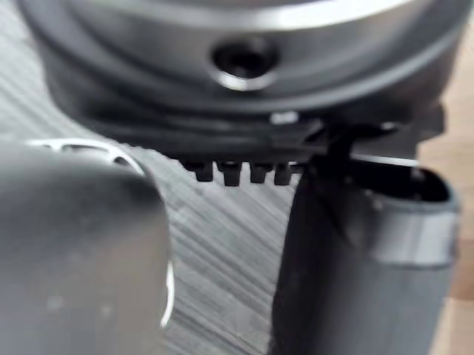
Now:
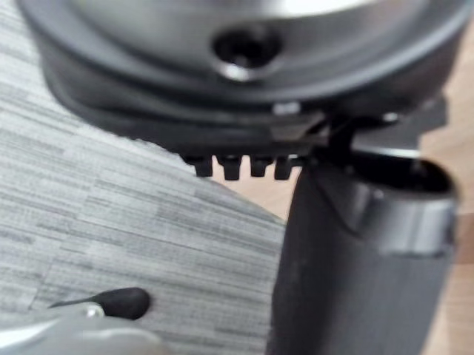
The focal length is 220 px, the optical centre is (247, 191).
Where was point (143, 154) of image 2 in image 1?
hidden
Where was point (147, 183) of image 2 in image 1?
hidden
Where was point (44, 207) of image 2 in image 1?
hidden
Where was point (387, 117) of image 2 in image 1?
moved
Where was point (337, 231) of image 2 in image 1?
on the gripper
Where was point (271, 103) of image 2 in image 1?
moved
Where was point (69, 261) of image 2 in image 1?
hidden
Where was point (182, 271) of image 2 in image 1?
[268, 217]
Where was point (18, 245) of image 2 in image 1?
hidden
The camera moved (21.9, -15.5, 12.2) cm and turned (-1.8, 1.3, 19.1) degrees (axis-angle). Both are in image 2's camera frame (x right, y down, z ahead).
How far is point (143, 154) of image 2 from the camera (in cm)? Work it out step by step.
In image 1: hidden, so can't triangulate
Depth by eye ≈ 55.4 cm
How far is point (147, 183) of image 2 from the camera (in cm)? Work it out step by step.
In image 1: hidden, so can't triangulate
Depth by eye ≈ 54.1 cm
